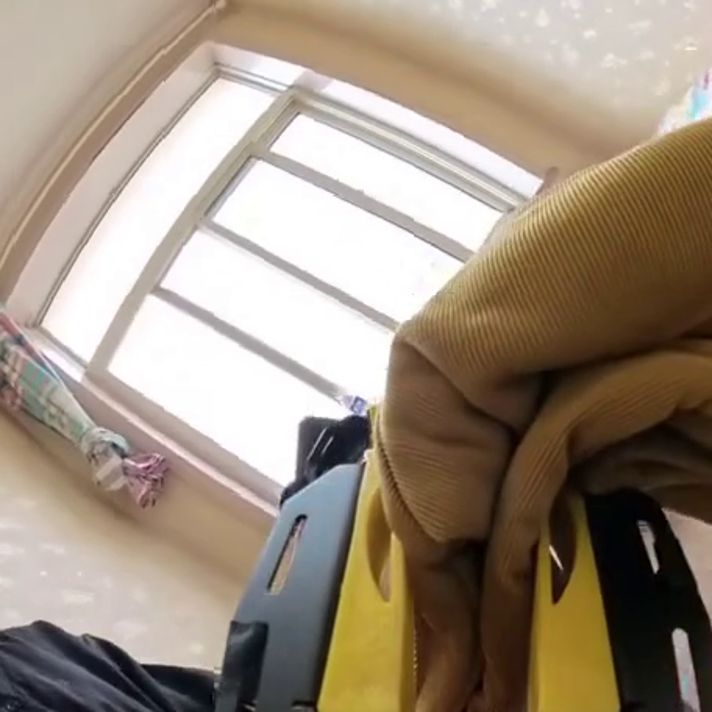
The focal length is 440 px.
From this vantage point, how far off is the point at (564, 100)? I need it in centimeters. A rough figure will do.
Roughly 159 centimeters.
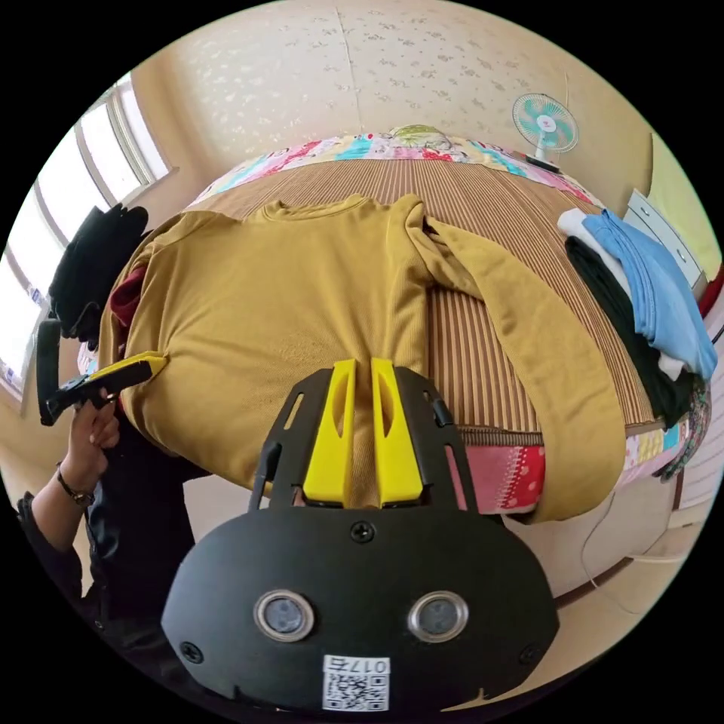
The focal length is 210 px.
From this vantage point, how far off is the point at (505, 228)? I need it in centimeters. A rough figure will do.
Roughly 27 centimeters.
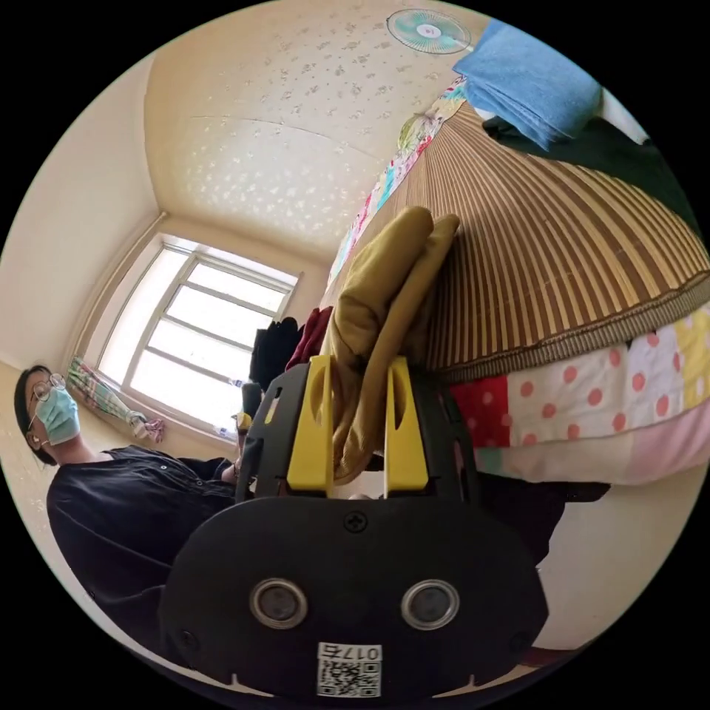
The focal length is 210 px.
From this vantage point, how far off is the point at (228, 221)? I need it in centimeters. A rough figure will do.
Roughly 171 centimeters.
